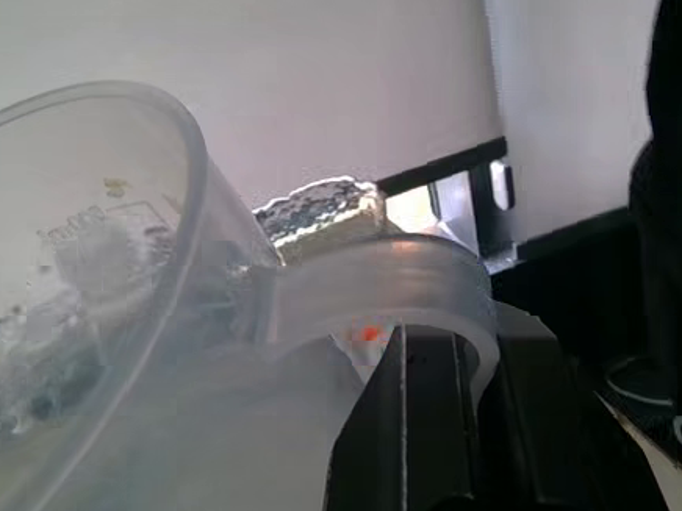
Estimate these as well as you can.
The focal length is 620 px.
the point at <430, 33> farther than the point at <302, 272> by: 70.5 cm
the point at <409, 293>–the point at <302, 272> distance: 1.6 cm
the point at <601, 475> depth estimate: 6.0 cm
measured depth of the point at <543, 361>: 7.4 cm
depth of the point at <409, 293>: 8.1 cm
depth at the point at <330, 275>: 8.5 cm
range to the point at <272, 333>: 8.4 cm
